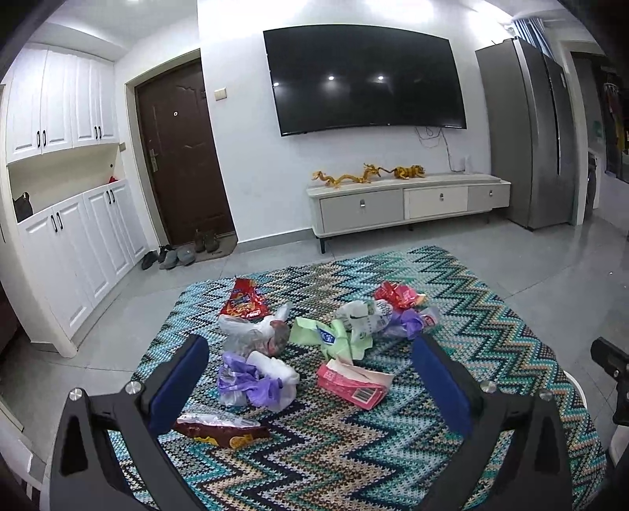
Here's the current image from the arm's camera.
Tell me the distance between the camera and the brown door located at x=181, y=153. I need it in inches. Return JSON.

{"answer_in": 77.9}

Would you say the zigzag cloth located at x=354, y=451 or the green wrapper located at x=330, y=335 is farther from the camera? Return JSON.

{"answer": "green wrapper"}

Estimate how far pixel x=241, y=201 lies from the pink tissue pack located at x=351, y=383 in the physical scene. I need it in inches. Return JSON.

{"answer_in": 67.4}

